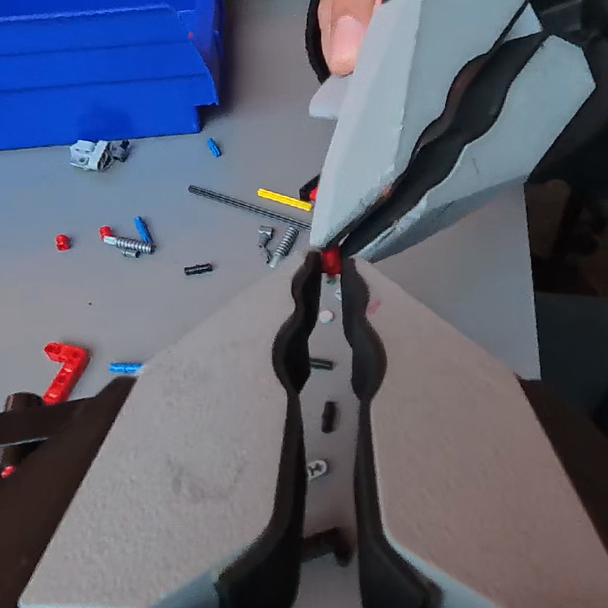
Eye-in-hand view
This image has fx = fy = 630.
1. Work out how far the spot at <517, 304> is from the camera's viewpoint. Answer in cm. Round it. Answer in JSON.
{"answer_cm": 35}
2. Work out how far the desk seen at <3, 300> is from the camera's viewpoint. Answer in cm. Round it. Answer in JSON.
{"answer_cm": 39}
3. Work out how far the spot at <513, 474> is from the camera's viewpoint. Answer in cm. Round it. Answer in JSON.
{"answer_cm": 8}
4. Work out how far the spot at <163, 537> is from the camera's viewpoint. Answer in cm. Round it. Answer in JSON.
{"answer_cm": 7}
